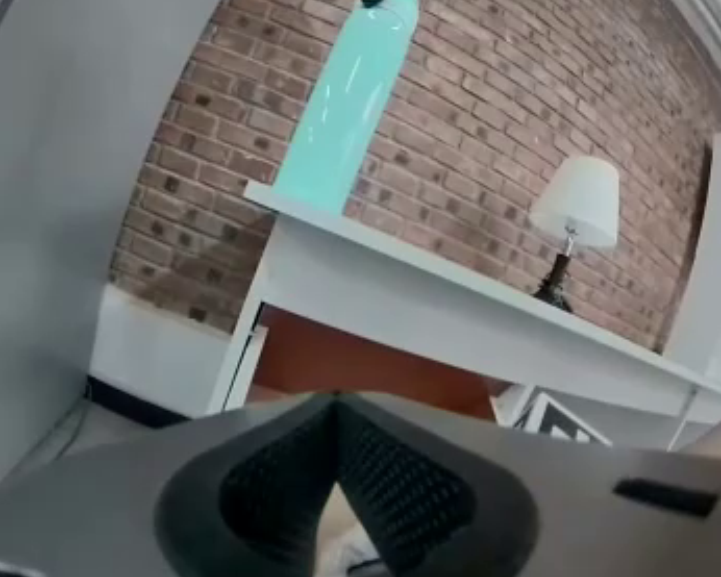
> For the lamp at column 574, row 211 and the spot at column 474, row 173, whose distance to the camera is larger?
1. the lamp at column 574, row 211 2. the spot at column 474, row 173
2
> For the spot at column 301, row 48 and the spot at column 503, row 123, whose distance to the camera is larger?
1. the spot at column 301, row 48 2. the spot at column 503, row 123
2
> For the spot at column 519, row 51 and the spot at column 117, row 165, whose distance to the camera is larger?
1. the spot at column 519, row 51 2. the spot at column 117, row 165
1
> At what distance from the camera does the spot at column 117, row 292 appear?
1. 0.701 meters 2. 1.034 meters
1
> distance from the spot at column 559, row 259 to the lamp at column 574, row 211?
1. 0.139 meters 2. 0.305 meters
1
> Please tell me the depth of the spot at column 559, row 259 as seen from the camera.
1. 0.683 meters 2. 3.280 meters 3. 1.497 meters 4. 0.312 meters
1
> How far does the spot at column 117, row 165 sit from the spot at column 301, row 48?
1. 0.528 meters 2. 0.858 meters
1
